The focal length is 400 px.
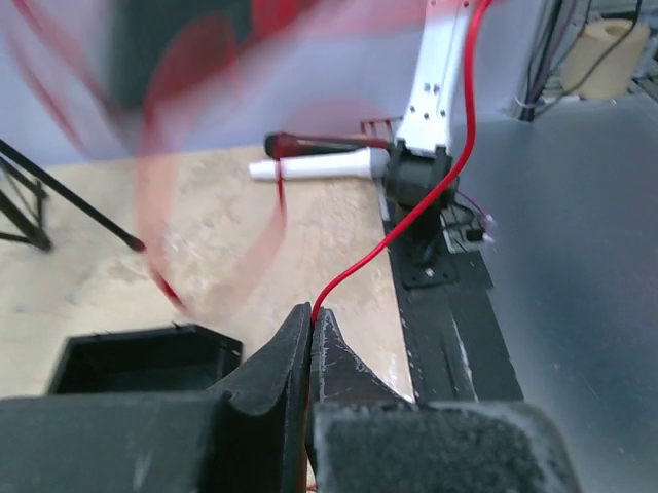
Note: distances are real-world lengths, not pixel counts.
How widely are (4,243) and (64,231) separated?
0.093 meters

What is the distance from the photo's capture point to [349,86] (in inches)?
28.37

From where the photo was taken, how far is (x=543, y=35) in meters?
0.632

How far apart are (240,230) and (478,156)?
41.7 cm

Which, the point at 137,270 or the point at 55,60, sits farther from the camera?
the point at 55,60

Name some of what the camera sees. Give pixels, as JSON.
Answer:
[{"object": "red cable", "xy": [459, 167]}]

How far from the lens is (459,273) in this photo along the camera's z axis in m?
0.527

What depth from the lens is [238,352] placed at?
45.0 centimetres

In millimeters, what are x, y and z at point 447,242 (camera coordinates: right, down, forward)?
(157, -10, 561)

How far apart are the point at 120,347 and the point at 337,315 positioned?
0.817 feet

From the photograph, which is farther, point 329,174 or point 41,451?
point 329,174

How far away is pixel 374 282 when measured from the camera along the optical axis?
1.759 ft

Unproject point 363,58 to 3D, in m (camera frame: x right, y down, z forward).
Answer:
(0.048, -0.330, 0.685)

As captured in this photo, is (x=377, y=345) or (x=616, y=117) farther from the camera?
(x=616, y=117)

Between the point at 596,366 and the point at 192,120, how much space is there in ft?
2.412

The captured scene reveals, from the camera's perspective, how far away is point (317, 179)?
0.685 meters

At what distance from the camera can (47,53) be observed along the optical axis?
0.649 m

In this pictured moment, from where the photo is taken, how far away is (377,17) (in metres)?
0.641
